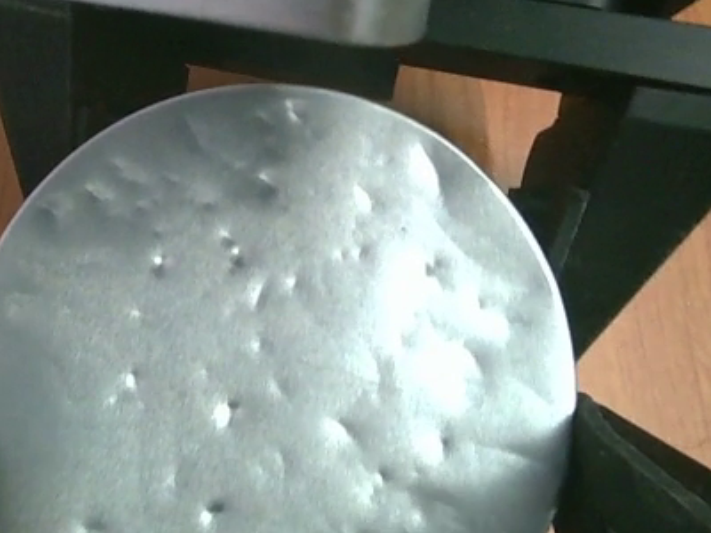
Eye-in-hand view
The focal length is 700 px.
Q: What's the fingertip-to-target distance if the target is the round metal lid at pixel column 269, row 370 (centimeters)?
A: My estimate: 1.2 centimeters.
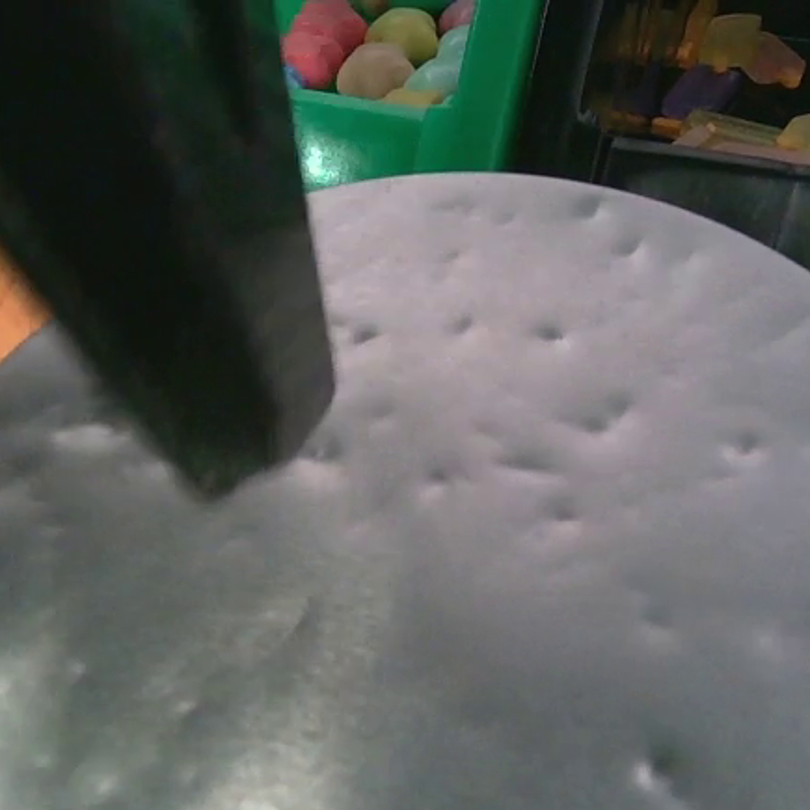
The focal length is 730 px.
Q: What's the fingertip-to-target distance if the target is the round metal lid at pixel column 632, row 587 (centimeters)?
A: My estimate: 5.4 centimeters.
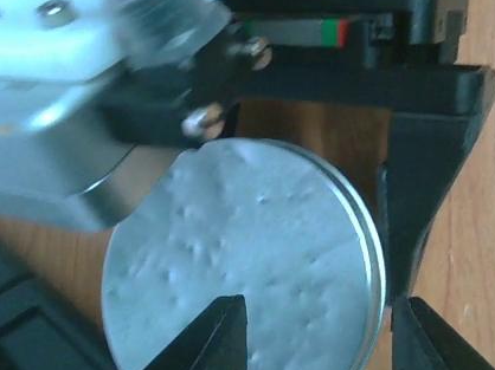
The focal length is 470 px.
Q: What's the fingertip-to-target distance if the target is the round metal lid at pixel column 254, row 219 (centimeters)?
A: My estimate: 4.3 centimeters.
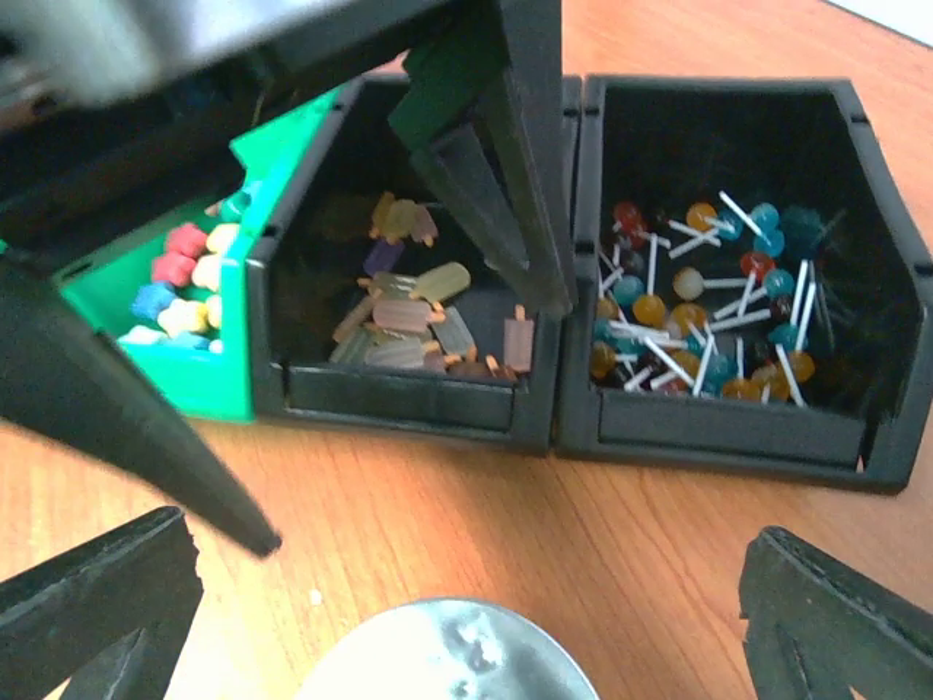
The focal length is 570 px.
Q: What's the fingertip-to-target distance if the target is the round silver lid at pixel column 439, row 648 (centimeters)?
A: My estimate: 6.5 centimeters.
